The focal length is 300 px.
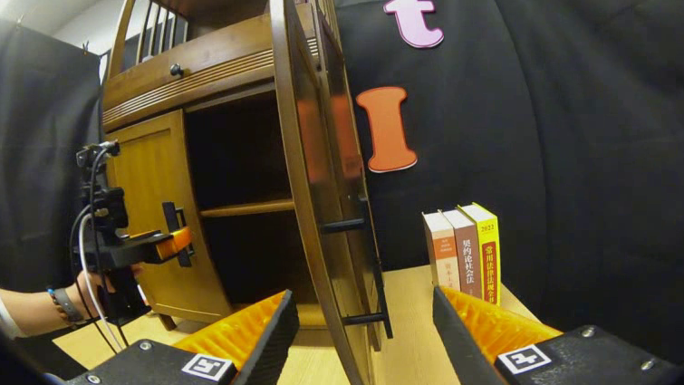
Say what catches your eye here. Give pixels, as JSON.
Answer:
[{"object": "wooden table", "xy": [411, 377]}]

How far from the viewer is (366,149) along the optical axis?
0.89 meters

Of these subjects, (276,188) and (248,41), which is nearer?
(248,41)

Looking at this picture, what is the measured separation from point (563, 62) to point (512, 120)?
292 mm

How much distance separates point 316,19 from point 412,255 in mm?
830

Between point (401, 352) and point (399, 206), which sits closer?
point (401, 352)

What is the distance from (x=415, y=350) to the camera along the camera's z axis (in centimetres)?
46.3

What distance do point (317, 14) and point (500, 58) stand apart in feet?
2.41

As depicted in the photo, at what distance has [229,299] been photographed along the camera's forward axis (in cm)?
51.6

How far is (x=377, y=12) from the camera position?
83.3 centimetres

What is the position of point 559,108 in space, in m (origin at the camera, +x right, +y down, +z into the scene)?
(0.692, -0.281, 0.691)

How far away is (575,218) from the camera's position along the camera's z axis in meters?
0.70

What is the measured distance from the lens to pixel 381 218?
0.93m

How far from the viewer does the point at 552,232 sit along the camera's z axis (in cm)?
80.7

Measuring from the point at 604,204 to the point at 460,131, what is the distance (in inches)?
21.43

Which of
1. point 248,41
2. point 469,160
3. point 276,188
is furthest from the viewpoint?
point 469,160

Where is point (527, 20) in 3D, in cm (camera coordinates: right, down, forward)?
(65.2, -66.3, 68.2)

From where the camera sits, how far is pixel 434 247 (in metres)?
0.46
